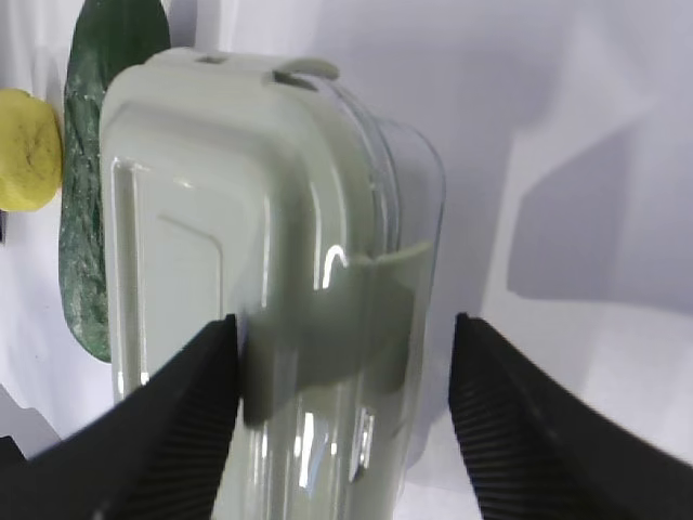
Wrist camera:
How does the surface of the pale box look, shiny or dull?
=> Smooth and shiny
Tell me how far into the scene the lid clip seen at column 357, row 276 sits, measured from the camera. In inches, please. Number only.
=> 3.9
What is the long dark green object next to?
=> It lies between a yellow object and a pale green box.
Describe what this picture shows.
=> Two dark gripper fingers are at a pale green plastic container on a white surface, with a long dark green object and a yellow object beside it.
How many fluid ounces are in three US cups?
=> Three US cups hold 24 US fluid ounces.
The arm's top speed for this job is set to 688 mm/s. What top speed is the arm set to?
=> 688 mm/s
